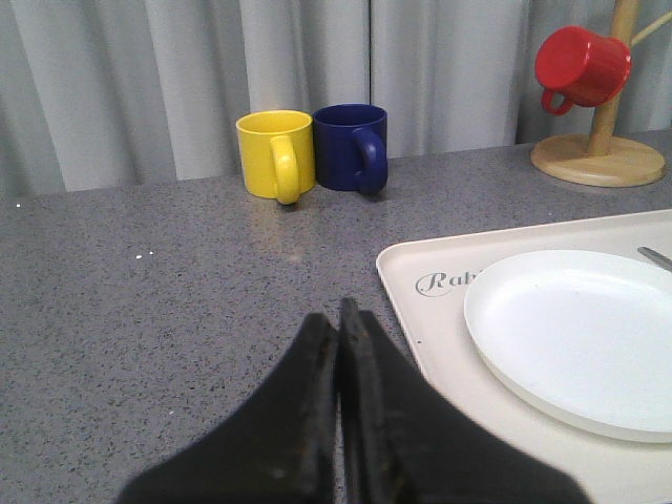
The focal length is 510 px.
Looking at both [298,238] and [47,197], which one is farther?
[47,197]

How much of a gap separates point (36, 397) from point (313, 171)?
0.370 metres

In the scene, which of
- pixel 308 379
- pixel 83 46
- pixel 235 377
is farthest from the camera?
pixel 83 46

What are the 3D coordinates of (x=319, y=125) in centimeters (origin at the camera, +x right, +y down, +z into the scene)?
(-2.0, -11.8, 58.8)

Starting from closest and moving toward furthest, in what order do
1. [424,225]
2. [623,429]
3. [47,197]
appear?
[623,429] < [424,225] < [47,197]

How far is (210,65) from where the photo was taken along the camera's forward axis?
0.619 m

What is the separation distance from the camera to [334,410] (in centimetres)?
9.8

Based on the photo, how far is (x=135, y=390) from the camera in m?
0.350

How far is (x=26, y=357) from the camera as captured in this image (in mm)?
384

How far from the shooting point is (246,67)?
0.624 m

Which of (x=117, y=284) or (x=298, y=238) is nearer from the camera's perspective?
(x=117, y=284)

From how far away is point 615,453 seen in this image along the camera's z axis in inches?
11.37

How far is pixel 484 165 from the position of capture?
0.655 metres

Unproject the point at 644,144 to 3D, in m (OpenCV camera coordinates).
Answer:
(0.409, -0.112, 0.691)

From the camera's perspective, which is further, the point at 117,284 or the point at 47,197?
the point at 47,197

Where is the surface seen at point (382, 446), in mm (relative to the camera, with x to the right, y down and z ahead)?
(6, 30, 71)

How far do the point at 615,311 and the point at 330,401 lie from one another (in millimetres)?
364

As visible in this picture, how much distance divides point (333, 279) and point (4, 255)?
0.337 m

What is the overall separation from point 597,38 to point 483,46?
0.147m

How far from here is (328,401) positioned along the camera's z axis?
0.298ft

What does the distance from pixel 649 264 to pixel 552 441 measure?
22.4 centimetres

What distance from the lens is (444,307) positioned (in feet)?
1.344

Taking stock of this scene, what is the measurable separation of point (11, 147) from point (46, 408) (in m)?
0.438
